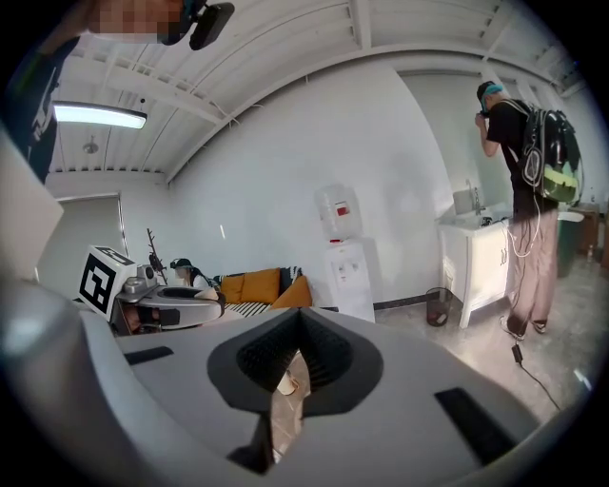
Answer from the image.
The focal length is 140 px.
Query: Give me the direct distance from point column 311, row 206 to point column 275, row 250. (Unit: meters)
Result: 0.660 m
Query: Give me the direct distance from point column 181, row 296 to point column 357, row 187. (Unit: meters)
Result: 1.384 m
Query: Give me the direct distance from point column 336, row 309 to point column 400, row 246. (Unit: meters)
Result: 0.960 m
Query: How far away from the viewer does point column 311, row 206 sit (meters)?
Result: 1.416 m
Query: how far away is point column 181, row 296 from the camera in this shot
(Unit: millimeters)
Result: 168 mm
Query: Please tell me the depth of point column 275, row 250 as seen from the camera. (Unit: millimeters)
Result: 1653 mm
